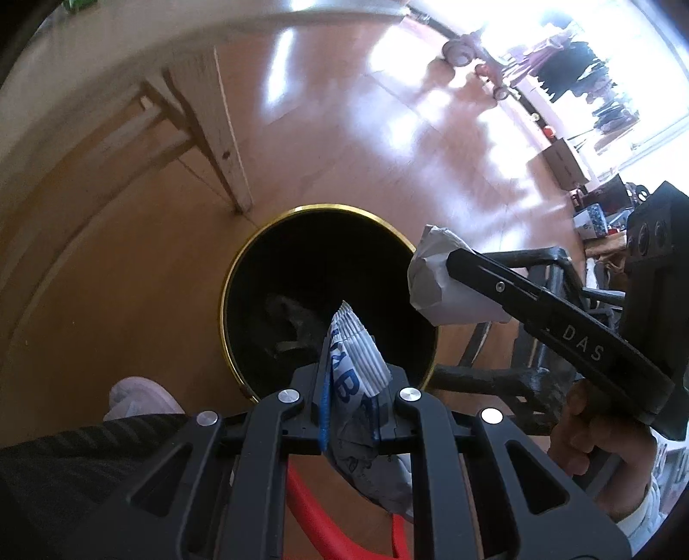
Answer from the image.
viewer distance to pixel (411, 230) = 70 cm
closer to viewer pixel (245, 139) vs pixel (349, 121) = pixel (245, 139)
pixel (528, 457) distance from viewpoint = 5 cm
